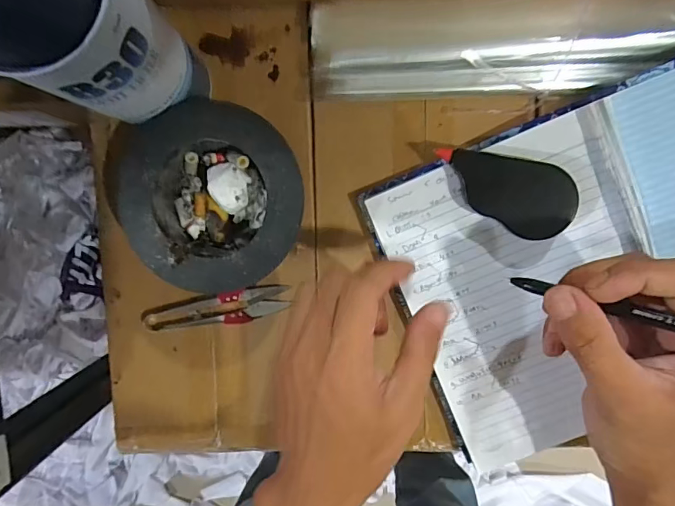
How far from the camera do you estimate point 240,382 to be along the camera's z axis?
34.0 centimetres

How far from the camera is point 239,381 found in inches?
13.39

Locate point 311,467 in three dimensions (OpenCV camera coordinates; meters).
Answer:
(-0.014, 0.115, 0.252)

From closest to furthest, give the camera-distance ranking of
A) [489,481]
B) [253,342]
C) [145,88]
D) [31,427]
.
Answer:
[145,88] < [253,342] < [31,427] < [489,481]

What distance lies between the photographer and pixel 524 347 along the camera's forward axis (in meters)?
0.312

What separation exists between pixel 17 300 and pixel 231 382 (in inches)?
37.28

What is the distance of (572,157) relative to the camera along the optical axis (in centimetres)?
29.2

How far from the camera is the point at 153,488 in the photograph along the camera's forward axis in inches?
44.35

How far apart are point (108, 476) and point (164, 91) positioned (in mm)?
1148

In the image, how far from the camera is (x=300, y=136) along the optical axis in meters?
0.320

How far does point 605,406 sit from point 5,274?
119.2 centimetres

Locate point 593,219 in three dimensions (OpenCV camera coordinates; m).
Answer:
(0.162, -0.021, 0.296)

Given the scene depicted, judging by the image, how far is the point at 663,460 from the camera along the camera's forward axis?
23.4 centimetres

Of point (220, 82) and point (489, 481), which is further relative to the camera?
point (489, 481)

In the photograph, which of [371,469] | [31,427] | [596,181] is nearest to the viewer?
[371,469]

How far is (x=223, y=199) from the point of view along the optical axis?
0.286m

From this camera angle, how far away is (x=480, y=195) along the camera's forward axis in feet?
0.983

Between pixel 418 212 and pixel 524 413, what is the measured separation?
15.4cm

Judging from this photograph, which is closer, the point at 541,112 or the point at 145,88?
the point at 145,88

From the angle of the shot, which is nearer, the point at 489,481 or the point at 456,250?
the point at 456,250

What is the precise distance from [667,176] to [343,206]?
0.665ft

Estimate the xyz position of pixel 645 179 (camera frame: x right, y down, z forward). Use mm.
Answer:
(191, -45, 289)

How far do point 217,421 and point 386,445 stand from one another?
0.151 m
